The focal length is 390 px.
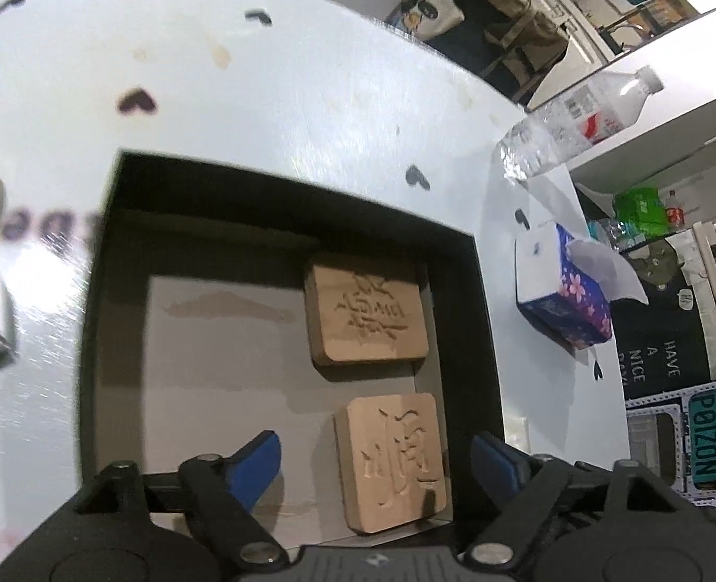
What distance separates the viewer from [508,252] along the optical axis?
14.80 inches

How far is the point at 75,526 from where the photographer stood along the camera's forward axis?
5.3 centimetres

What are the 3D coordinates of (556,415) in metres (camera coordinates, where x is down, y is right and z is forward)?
(0.118, 0.196, 0.338)

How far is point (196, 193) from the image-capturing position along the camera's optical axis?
165 mm

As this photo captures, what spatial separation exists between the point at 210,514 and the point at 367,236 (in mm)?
176

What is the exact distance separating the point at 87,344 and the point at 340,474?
5.93 inches

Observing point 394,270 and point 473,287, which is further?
point 394,270

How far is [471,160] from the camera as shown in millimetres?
398

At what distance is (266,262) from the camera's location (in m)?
0.223

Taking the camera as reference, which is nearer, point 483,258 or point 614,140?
point 483,258

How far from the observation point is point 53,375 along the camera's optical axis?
14.3 centimetres

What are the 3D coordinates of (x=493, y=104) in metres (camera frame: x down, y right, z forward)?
(-0.276, 0.189, 0.499)

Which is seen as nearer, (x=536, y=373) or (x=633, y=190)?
(x=536, y=373)

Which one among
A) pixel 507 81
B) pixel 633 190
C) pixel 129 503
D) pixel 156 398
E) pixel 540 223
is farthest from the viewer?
pixel 633 190

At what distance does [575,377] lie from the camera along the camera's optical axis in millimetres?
380

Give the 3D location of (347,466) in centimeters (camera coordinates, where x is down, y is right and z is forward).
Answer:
(9.3, -0.6, 19.3)

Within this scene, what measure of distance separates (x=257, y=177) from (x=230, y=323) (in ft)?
0.260

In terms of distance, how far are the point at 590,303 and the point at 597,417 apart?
0.531 feet

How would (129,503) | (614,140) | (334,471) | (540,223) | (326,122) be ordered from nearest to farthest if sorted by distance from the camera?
(129,503), (334,471), (326,122), (540,223), (614,140)

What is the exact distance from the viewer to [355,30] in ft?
1.238

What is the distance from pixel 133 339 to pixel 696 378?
1.574 metres

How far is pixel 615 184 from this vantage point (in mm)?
1509
